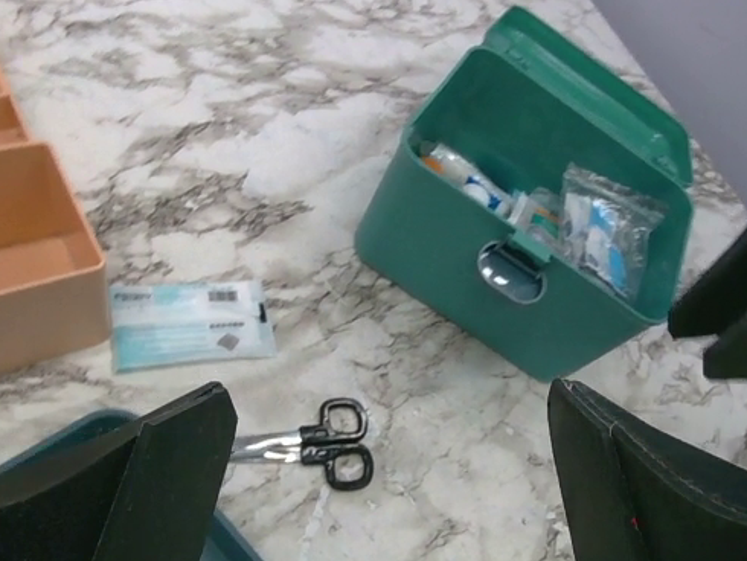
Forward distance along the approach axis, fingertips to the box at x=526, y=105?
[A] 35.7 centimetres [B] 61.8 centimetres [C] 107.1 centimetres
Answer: A
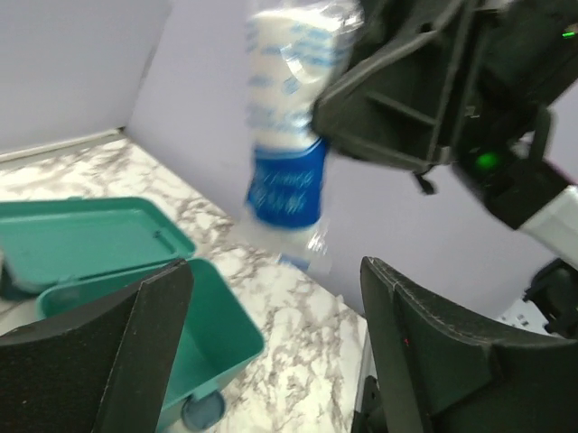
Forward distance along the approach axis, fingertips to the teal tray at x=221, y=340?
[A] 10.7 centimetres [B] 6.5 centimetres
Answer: A
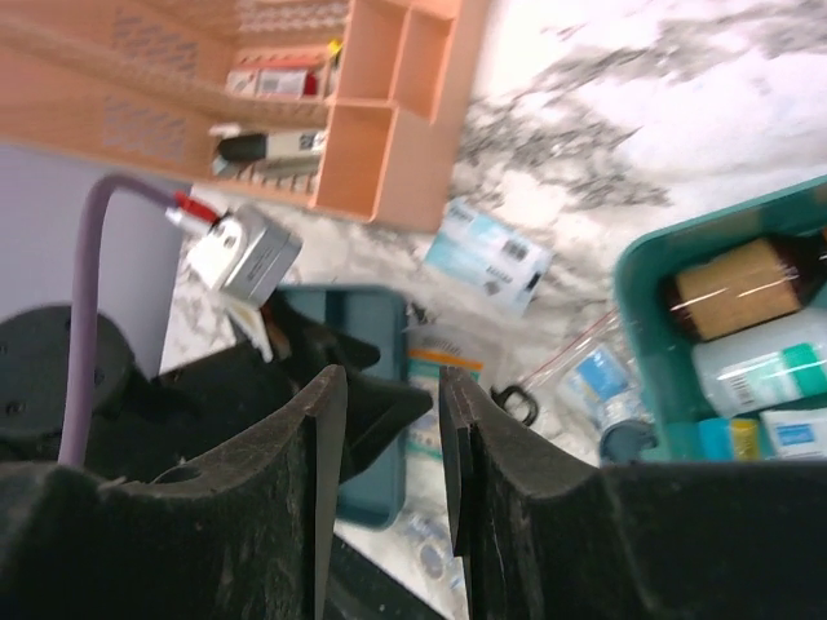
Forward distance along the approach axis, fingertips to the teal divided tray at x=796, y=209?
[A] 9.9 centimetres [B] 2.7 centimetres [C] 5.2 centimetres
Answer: A
